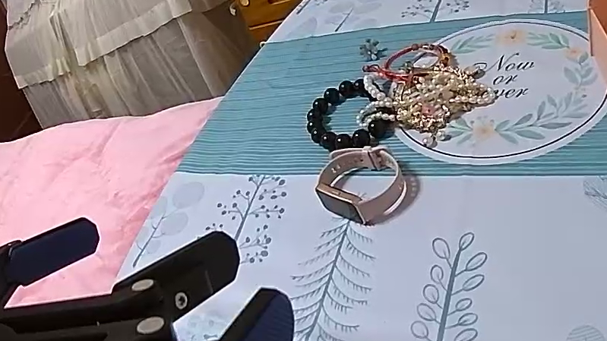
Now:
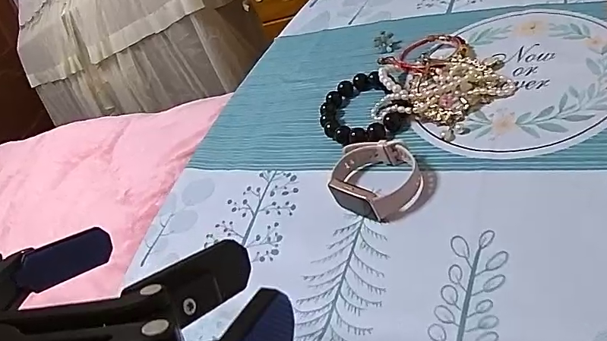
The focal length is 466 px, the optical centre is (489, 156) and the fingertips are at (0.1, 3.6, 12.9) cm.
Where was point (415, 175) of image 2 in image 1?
[398, 180]
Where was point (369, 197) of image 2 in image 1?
[354, 201]
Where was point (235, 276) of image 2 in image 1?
[226, 267]
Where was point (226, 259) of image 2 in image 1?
[217, 249]
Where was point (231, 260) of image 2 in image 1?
[221, 249]
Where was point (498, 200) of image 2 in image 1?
[478, 204]
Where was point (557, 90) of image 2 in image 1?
[536, 99]
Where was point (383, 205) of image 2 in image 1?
[368, 208]
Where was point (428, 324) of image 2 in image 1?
[410, 321]
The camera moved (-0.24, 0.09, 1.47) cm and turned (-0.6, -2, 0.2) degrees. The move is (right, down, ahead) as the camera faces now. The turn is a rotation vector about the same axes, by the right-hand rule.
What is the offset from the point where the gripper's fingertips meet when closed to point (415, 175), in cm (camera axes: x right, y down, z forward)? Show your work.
Same point in image 1: (398, 180)
Lens distortion: small
With the camera's turn undone = (398, 180) rotated by (0.6, 2, -0.2) degrees = (415, 175)
Parallax in x = 415 − 415 = 0 px, too small to triangulate
Depth ≈ 30.6 cm
Right of the camera = (x − centre x) × depth ÷ focal length = (415 − 489) × 30.6 ÷ 466 = -4.9 cm
Down from the camera = (y − centre y) × depth ÷ focal length = (175 − 156) × 30.6 ÷ 466 = 1.2 cm
Offset = (right, down, depth) − fingertips = (-4.9, 1.2, 30.6) − (0.1, 3.6, 12.9) = (-5.0, -2.4, 17.7) cm
Is that point where the fingertips would close? no
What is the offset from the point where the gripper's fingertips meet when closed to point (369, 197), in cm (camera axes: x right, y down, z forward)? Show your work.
Same point in image 1: (354, 201)
Lens distortion: small
With the camera's turn undone = (354, 201) rotated by (0.6, 2, -0.2) degrees = (372, 196)
Parallax in x = 372 − 369 = 3 px, too small to triangulate
Depth ≈ 29.0 cm
Right of the camera = (x − centre x) × depth ÷ focal length = (369 − 489) × 29.0 ÷ 466 = -7.5 cm
Down from the camera = (y − centre y) × depth ÷ focal length = (197 − 156) × 29.0 ÷ 466 = 2.6 cm
Offset = (right, down, depth) − fingertips = (-7.5, 2.6, 29.0) − (0.1, 3.6, 12.9) = (-7.6, -1.0, 16.1) cm
Is that point where the fingertips would close? no
